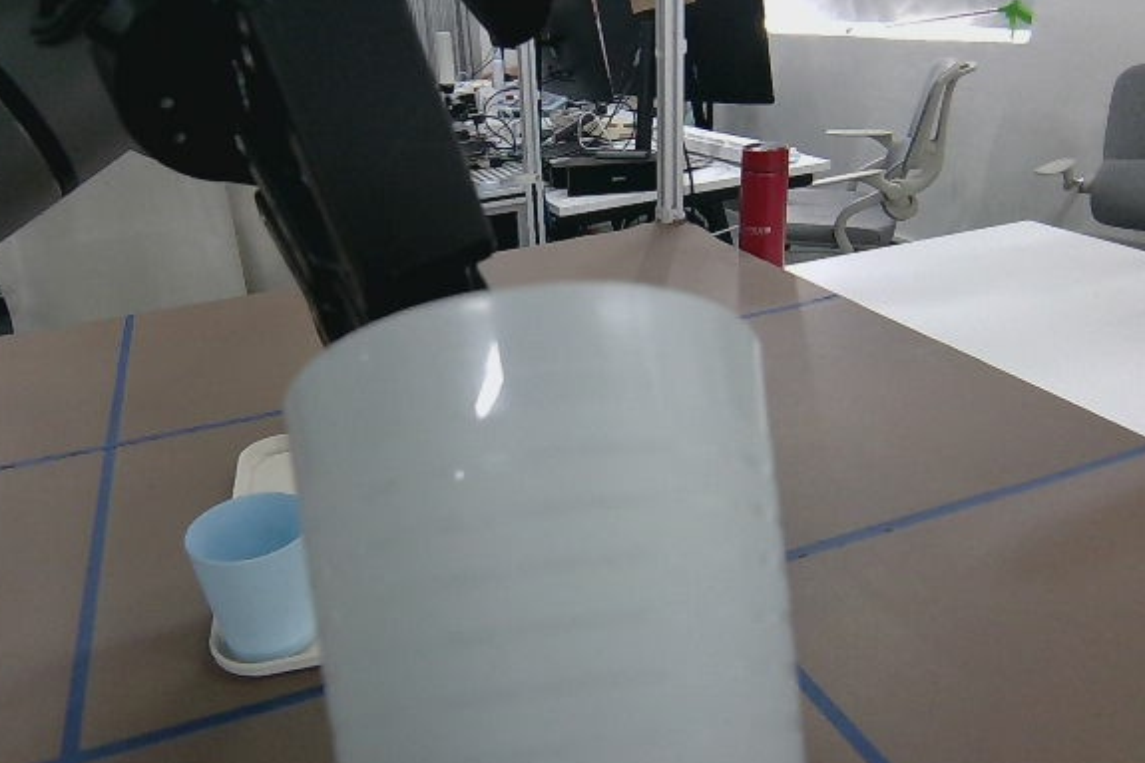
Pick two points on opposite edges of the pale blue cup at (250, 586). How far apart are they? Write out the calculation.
True size ≈ 10.0 cm
Edges: (238, 498), (261, 660)
Apparent size = √((261 − 238)² + (660 − 498)²) = 164 px
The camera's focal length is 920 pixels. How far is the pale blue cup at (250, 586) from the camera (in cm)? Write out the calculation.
Distance from the camera = focal length × true size / apparent size = 920 × 10.0 / 164 = 56.1 cm
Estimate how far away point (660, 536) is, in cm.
13.7
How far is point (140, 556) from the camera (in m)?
0.691
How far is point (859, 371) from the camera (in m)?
0.880
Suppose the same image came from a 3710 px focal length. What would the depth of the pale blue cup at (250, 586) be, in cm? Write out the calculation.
Distance from the camera = focal length × true size / apparent size = 3710 × 10.0 / 164 = 226.2 cm
